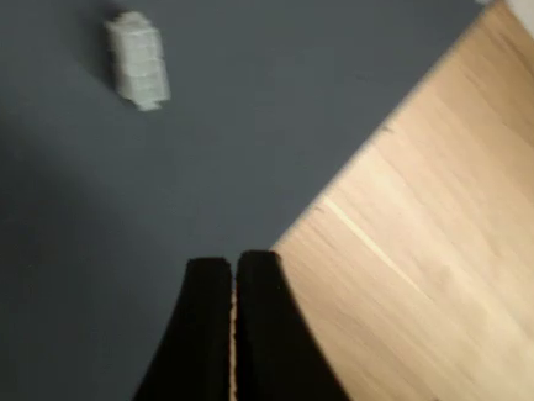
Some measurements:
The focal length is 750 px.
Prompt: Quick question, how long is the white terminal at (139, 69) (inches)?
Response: 1.3

